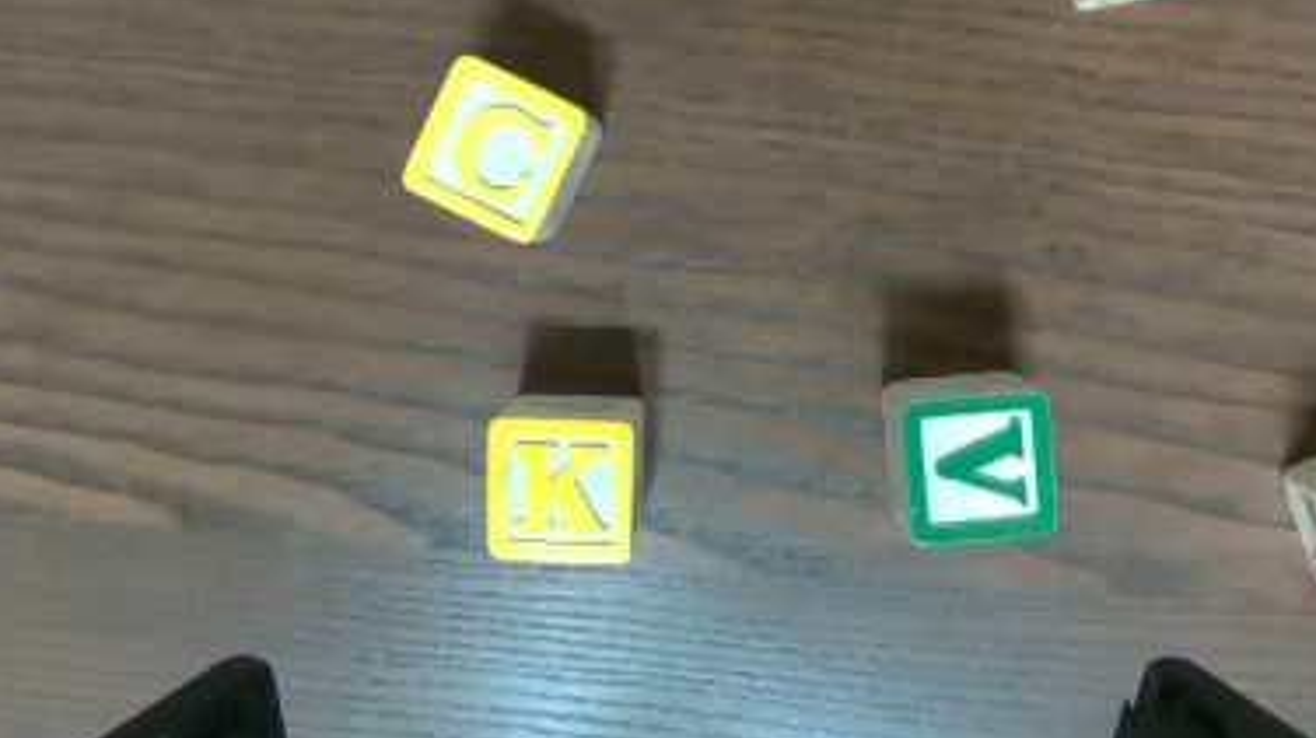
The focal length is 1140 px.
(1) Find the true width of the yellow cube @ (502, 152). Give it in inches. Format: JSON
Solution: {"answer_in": 1.3}
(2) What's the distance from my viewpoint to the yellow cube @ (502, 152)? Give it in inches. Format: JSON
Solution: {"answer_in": 9.0}
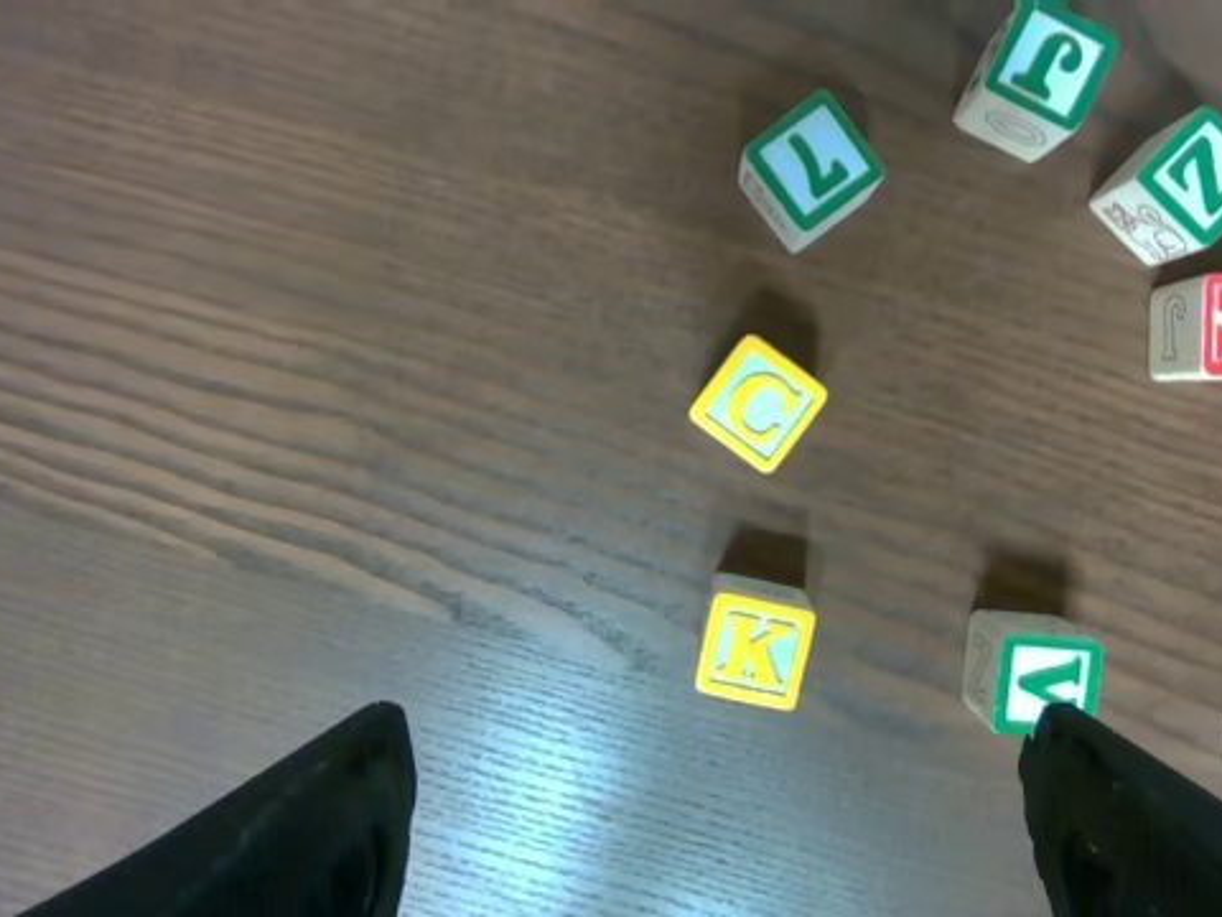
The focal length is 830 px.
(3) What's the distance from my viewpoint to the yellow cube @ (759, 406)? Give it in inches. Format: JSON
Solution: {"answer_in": 9.3}
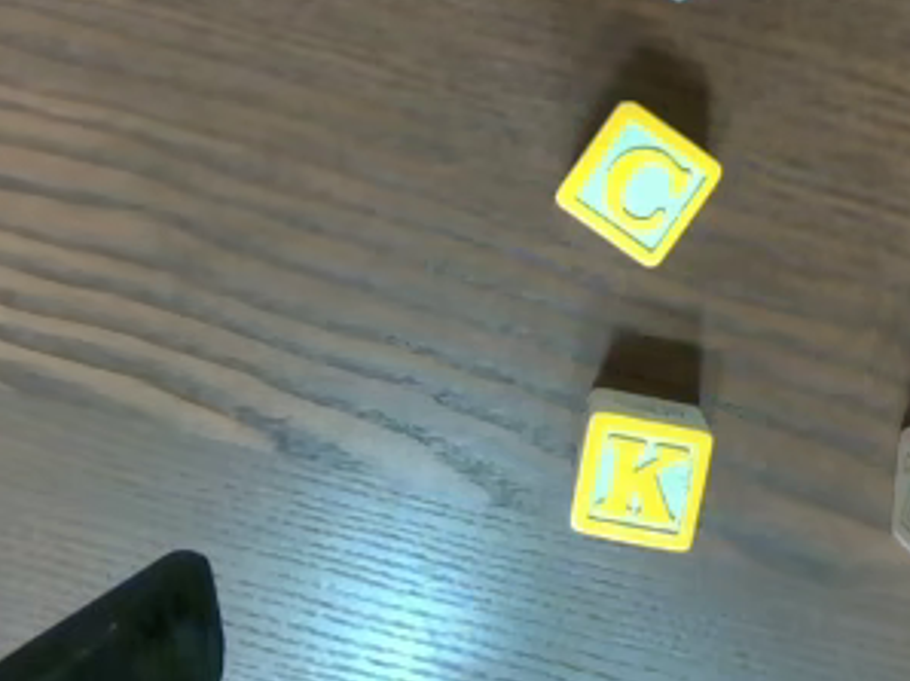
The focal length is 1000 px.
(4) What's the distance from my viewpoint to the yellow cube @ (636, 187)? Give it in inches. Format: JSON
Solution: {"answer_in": 9.2}
